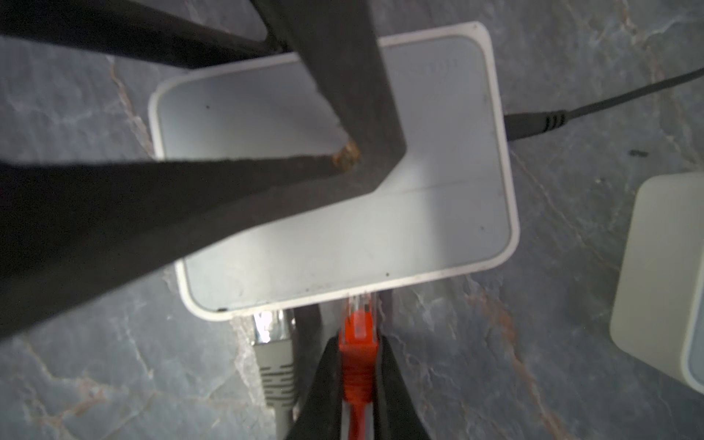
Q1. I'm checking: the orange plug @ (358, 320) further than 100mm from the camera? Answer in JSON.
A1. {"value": false}

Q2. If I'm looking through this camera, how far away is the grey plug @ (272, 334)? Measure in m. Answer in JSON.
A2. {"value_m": 0.090}

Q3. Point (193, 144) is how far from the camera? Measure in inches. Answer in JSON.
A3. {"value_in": 2.9}

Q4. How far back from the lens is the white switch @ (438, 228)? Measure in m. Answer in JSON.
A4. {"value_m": 0.077}

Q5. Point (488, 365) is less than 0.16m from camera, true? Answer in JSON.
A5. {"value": true}

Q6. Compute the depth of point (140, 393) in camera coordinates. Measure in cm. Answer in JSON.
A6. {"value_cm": 9.7}

